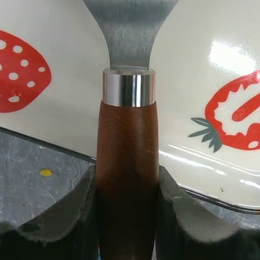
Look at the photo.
Operator: Straight-line distance, the spot at 235,23 to the spot at 73,160, in m?
Robot: 0.128
Operator: Is the spatula seen at 130,142 further back in the scene than the spot at 73,160?
Robot: nope
Operator: How far would I have to move to get from the spatula seen at 130,142 to the spot at 242,182 in a straight line, in m?
Robot: 0.095
Operator: Can you tell if the spot at 235,23 is closer to the camera than the spot at 242,182?
Robot: yep
Operator: quick check: the spot at 71,168 or the spot at 183,22 closer to cam?
Robot: spot at 183,22
Operator: If I'm looking through this camera, how far away is the spot at 77,251, in m?
Robot: 0.062
